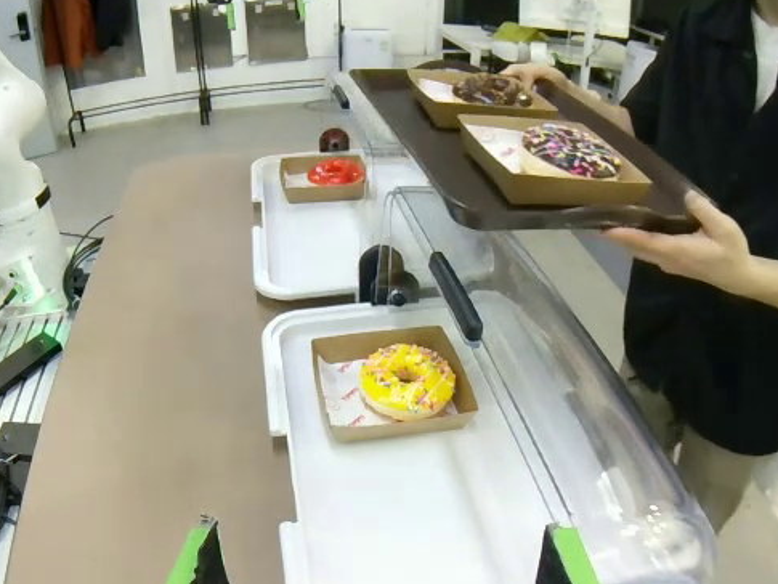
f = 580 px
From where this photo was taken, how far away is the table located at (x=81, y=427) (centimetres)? It's roughly 56.5 cm from the lens.
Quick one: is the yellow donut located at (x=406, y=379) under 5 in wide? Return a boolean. True
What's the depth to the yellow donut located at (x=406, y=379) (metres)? The yellow donut located at (x=406, y=379) sits about 0.569 m away.
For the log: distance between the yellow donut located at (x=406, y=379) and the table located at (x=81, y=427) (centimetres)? About 34.2 cm.
